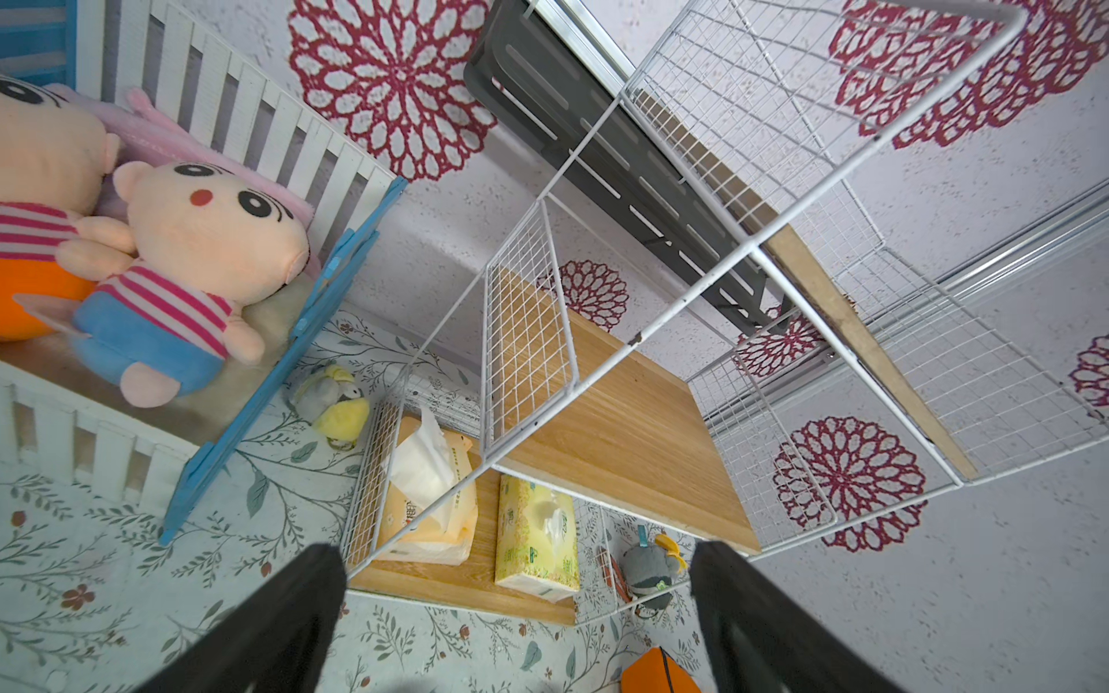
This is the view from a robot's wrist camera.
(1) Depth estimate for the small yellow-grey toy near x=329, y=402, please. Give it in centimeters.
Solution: 39.0 cm.
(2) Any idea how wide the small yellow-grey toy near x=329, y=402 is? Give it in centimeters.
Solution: 7.4 cm.
